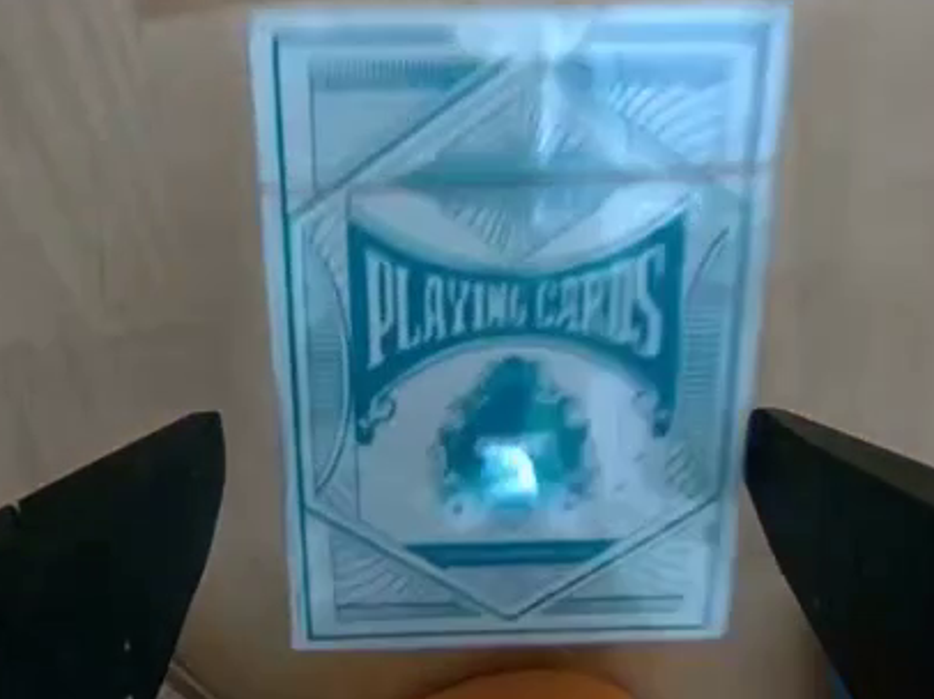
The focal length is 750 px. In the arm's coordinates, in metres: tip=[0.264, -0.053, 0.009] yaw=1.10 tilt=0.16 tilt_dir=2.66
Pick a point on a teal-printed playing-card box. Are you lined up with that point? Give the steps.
Teal-printed playing-card box: pixel (516, 325)
Where the gripper would land: (482, 438)
Gap right in the picture ≈ 0.003 m
Gap up in the picture ≈ 0.017 m
Picture right, in the arm's axes = (cos(yaw), sin(yaw)) = (cos(1.10), sin(1.10)) = (0.454, 0.891)
Picture up, in the arm's axes = (-sin(yaw), cos(yaw)) = (-0.891, 0.454)
Move = gap right × picture right + gap up × picture up = 0.003 × (0.454, 0.891) + 0.017 × (-0.891, 0.454) = (-0.014, 0.010) m
Target = tip + move = (0.264, -0.053) + (-0.014, 0.010) = (0.250, -0.043) m
Distance to move = √((-0.014)² + 0.010²) = 0.017 m
Lined up (within 0.02 m)? 0.017 < 0.02, so yes
